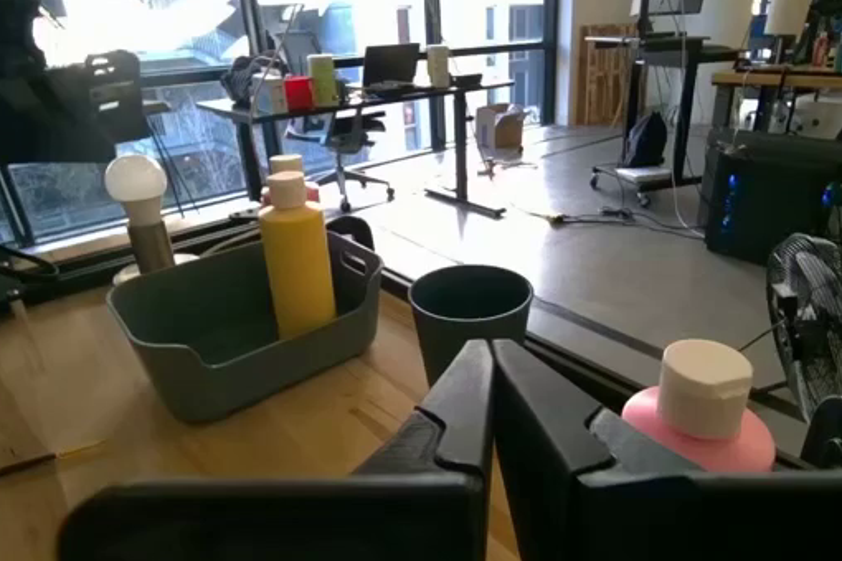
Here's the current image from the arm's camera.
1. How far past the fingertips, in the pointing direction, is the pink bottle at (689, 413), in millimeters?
About 48 mm.
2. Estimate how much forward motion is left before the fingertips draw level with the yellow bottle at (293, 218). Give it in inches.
Something like 11.5 in.
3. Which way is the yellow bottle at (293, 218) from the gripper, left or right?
Looks like left.
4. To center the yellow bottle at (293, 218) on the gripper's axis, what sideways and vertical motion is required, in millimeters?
Move the gripper 128 mm left and 52 mm down.
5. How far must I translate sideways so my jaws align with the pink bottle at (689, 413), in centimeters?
That's 6.7 cm right.
